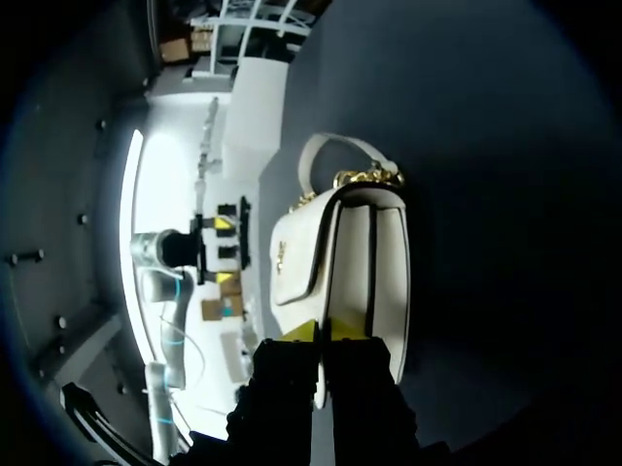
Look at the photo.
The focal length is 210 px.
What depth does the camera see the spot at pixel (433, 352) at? 10.7 cm.
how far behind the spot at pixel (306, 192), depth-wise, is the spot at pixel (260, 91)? 13.3 cm.
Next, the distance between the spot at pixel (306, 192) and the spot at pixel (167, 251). 30.0 cm.
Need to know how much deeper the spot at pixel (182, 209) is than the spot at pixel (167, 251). 192.1 cm.
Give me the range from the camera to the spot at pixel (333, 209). 11.9 cm.
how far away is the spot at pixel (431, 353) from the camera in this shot 10.8 cm.
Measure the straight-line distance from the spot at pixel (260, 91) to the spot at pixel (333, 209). 50.9 cm.
